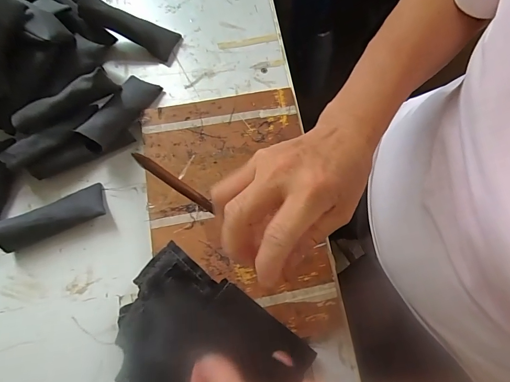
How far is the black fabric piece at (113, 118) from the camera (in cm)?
36.6
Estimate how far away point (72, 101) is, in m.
0.334
